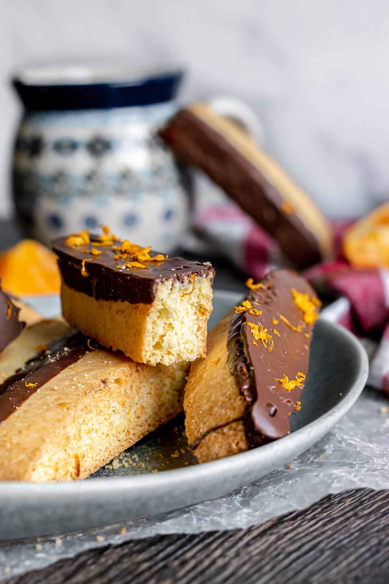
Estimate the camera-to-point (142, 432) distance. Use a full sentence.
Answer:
The range from the camera to point (142, 432) is 0.348 meters.
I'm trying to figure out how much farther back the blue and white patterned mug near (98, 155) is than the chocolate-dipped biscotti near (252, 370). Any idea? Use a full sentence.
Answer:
The blue and white patterned mug near (98, 155) is more remote from the camera than the chocolate-dipped biscotti near (252, 370) by 0.180 meters.
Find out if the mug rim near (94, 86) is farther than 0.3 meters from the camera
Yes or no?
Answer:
Yes
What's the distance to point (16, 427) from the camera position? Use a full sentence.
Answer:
From the viewpoint of this photo, point (16, 427) is 0.314 meters away.
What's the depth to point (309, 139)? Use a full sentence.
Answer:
The z-distance from the camera to point (309, 139) is 0.642 meters.
